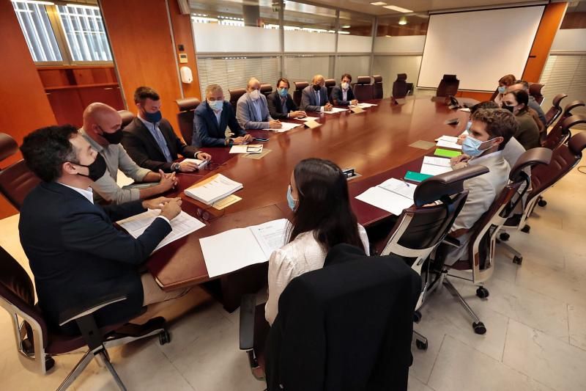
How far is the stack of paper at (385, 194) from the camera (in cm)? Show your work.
Endpoints: (354, 197), (416, 185)
True span ≈ 39.3 cm
Apparent span = √((416 − 354)² + (197 − 185)²) = 63 px
Focal length ≈ 280 px
Depth = focal length × true span ÷ apparent span = 280 × 39.3 ÷ 63 = 174.7 cm
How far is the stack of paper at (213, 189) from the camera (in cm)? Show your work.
Endpoints: (183, 191), (242, 185)
True span ≈ 37.6 cm
Apparent span = √((242 − 183)² + (191 − 185)²) = 59 px
Depth = focal length × true span ÷ apparent span = 280 × 37.6 ÷ 59 = 178.4 cm
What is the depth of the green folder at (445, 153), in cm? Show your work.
Endpoints: (434, 151), (460, 154)
True span ≈ 24.0 cm
Apparent span = √((460 − 434)² + (154 − 151)²) = 26 px
Depth = focal length × true span ÷ apparent span = 280 × 24.0 ÷ 26 = 258.5 cm
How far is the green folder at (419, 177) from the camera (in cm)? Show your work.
Endpoints: (406, 172), (432, 176)
True span ≈ 19.3 cm
Apparent span = √((432 − 406)² + (176 − 172)²) = 26 px
Depth = focal length × true span ÷ apparent span = 280 × 19.3 ÷ 26 = 207.8 cm
